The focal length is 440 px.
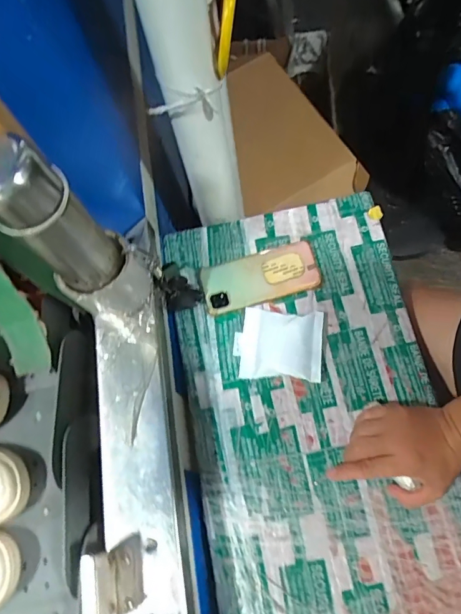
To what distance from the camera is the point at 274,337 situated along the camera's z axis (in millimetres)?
584

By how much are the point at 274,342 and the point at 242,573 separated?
28.4 centimetres

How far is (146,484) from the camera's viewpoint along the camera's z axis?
1.578ft

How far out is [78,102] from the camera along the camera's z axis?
54.2 centimetres

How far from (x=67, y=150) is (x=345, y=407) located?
0.461 m

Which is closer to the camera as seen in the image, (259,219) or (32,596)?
(32,596)

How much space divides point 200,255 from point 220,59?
0.258 m

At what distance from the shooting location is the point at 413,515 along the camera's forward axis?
1.581 ft

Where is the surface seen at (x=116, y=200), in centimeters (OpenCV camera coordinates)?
(-14.2, -13.3, 59.7)

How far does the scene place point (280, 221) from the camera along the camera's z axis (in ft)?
2.172

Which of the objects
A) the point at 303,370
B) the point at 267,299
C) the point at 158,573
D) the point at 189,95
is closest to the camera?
the point at 158,573

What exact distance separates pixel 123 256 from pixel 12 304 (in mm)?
125

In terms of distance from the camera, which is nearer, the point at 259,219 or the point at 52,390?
the point at 52,390

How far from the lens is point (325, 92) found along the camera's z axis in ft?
4.110

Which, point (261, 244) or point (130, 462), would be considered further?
point (261, 244)

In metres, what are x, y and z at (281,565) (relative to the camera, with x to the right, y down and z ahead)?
(0.061, 0.303, 0.485)

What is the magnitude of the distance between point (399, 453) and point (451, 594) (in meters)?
0.175

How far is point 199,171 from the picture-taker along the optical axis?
60.9cm

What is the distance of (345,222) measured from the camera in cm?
64.9

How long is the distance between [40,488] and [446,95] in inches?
47.94

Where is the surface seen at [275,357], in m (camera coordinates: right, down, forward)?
(0.062, 0.069, 0.572)

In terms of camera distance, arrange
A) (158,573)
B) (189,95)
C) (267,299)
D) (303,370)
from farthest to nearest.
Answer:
(267,299)
(303,370)
(189,95)
(158,573)

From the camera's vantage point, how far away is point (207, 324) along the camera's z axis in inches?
24.22
